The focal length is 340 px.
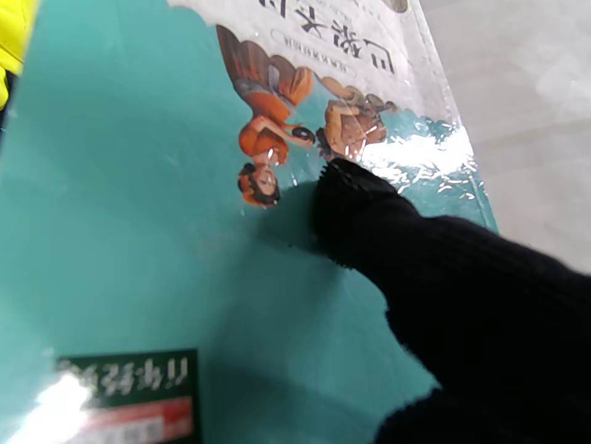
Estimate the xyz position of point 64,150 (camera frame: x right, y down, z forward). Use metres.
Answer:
(-0.051, -0.016, 0.076)

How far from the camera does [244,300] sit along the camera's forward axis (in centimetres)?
8.6

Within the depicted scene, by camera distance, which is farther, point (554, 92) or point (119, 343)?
point (554, 92)

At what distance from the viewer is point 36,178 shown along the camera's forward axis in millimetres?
72

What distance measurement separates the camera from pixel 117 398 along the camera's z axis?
6.7cm

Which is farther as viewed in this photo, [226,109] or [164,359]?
[226,109]

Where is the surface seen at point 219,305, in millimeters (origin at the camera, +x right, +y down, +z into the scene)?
(-18, 20, 83)

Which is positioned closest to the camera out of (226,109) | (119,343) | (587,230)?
(119,343)

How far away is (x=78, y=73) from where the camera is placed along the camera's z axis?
83mm

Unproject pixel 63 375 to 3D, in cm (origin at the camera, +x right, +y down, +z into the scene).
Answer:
(-4.3, 2.8, 6.4)

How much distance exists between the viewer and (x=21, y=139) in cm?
7.2

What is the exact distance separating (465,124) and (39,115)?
55.1 cm

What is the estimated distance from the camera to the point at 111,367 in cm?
6.8

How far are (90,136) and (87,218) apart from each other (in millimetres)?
20

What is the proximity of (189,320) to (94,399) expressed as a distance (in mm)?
22

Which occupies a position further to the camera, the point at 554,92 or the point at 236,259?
the point at 554,92

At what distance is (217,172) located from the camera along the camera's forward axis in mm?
94

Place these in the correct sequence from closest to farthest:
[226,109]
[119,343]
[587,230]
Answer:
[119,343], [226,109], [587,230]

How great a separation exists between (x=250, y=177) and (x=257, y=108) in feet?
0.09

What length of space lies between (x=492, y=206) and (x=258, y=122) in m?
0.45

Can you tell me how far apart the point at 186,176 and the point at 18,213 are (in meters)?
0.04

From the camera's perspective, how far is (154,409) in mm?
69

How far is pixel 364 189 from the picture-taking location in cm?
9.6
